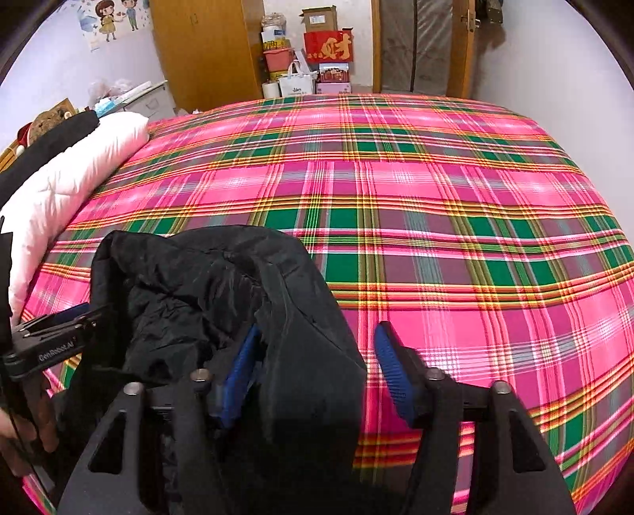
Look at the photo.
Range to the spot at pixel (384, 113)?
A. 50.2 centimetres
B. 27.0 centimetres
A. 50.2 centimetres

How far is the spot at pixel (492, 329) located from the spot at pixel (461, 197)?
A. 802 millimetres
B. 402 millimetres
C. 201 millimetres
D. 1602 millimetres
C. 201 millimetres

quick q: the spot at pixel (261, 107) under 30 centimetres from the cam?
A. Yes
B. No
B. No

